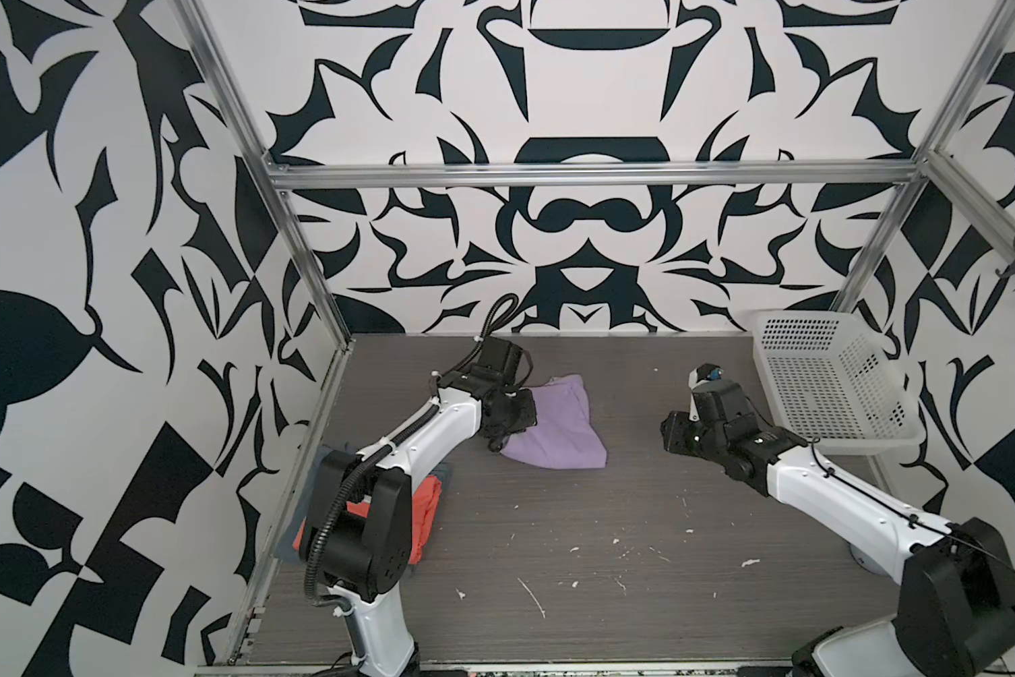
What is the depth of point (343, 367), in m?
1.224
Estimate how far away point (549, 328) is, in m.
1.270
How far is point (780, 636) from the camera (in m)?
0.816
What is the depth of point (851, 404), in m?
1.096
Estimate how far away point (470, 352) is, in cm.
76.2
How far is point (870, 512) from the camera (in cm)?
50.5
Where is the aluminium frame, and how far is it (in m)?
(925, 171), 0.914 m
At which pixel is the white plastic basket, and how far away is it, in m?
(830, 385), 1.139 m
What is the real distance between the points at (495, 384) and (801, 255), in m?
0.794
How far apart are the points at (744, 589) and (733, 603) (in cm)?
3.8
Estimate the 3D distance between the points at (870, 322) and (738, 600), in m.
0.681
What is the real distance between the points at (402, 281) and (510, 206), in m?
0.317
